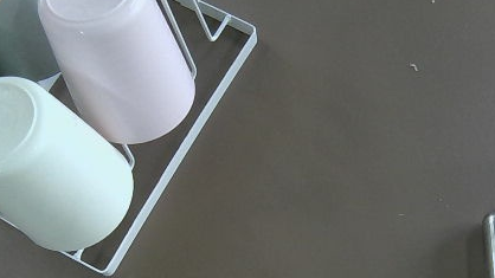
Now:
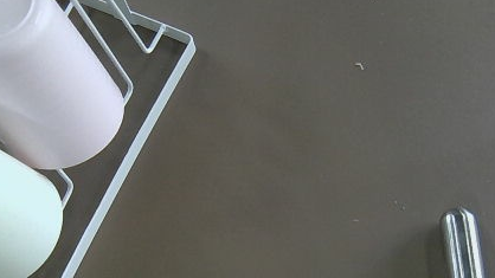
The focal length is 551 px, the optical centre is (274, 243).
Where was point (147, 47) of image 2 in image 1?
[212, 35]
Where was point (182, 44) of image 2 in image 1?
[245, 34]
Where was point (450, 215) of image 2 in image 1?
[493, 216]
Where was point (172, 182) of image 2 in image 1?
[227, 166]
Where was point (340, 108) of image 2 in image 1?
[392, 106]
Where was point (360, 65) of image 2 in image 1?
[414, 66]
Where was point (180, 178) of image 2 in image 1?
[235, 162]
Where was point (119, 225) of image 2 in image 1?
[174, 203]
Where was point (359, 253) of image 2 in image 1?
[402, 246]
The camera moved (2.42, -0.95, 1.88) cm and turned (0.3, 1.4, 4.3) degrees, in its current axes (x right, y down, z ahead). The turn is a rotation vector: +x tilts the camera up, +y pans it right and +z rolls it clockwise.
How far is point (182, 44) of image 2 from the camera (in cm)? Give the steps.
Same point in image 1: (245, 34)
Lens distortion: small
With the camera's turn undone = (245, 34) rotated by (-0.3, -1.4, -4.3) degrees = (216, 40)
Shift in x = 216 - 182 = 34 px
Pixels from centre = 216 - 274 = -58 px
Depth = (focal length · move right - pixels from centre · move ahead) / shift = (551 · 2.42 - (-58) · 1.88) / 34 = (1333.42 - (-109.04)) / 34 = 1442.46 / 34 = 42.4 cm
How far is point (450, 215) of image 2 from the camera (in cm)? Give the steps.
Same point in image 1: (493, 216)
Lens distortion: small
With the camera's turn undone = (493, 216) rotated by (-0.3, -1.4, -4.3) degrees = (475, 203)
Shift in x = 475 - 450 = 25 px
Pixels from centre = 475 - 274 = 201 px
Depth = (focal length · move right - pixels from centre · move ahead) / shift = (551 · 2.42 - 201 · 1.88) / 25 = (1333.42 - 377.88) / 25 = 955.54 / 25 = 38.2 cm
